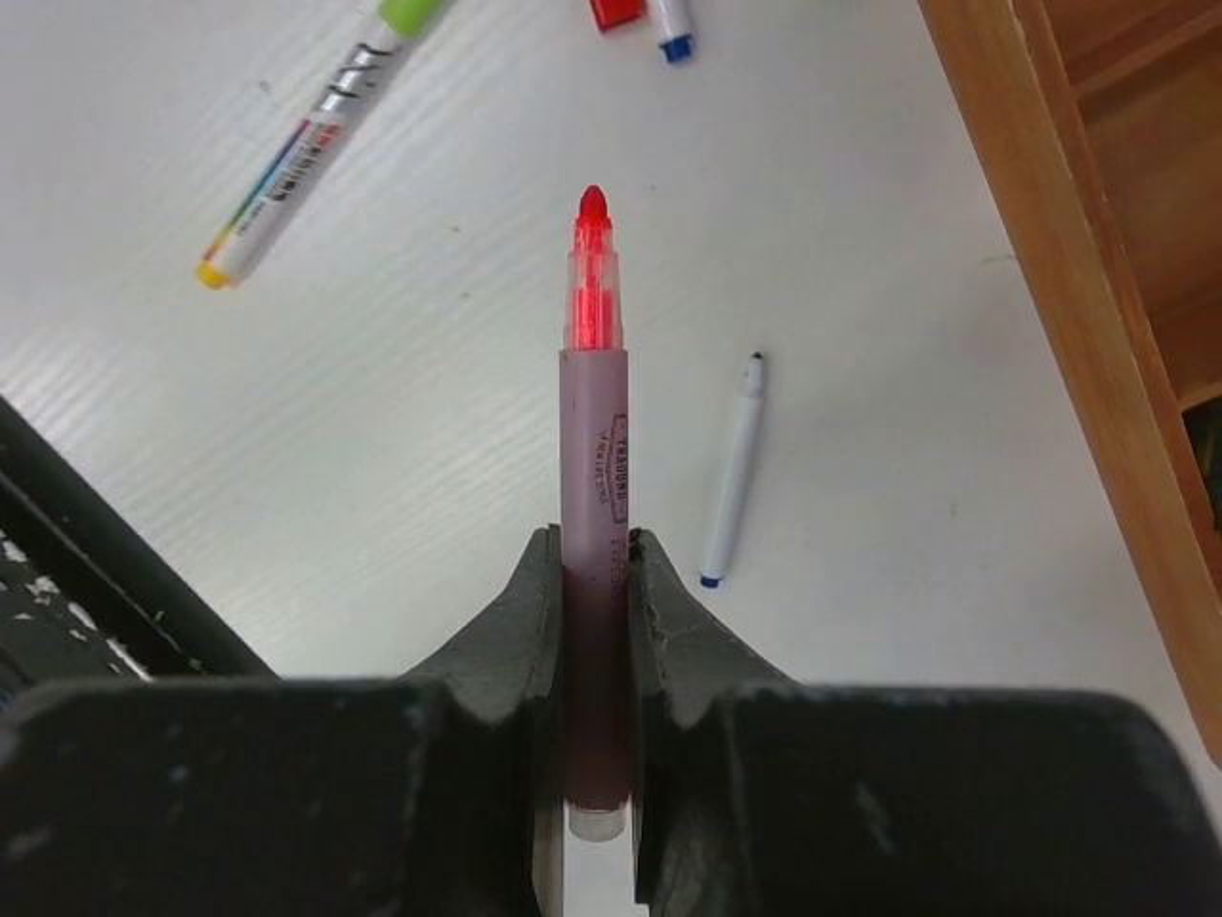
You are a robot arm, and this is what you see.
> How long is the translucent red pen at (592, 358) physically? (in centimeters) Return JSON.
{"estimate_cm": 10.1}
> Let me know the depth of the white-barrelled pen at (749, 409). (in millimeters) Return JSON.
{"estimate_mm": 240}
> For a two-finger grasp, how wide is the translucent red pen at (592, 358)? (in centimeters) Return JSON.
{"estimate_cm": 1.0}
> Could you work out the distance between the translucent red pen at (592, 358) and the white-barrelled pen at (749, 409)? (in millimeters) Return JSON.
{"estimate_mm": 135}
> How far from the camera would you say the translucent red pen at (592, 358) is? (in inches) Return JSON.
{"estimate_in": 4.5}
